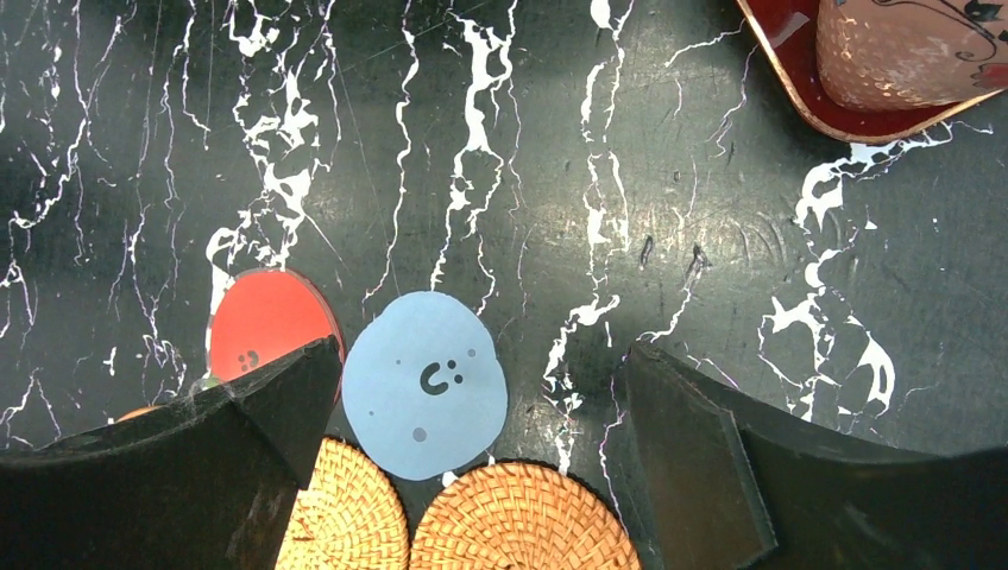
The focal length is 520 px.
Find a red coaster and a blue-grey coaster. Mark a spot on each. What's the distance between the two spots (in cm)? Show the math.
Red coaster: pixel (271, 317), depth ~ 26.5 cm
Blue-grey coaster: pixel (424, 386), depth ~ 24.5 cm
Difference across the image ~ 8.8 cm
Depth difference = 26.5 - 24.5 = 2.0 cm
Total distance = sqrt(difference across the image**2 + depth difference**2) = sqrt(8.8**2 + 2.0**2) = 9.0 cm
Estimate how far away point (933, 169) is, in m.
0.199
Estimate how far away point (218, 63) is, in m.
0.276
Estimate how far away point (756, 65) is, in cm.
21.4
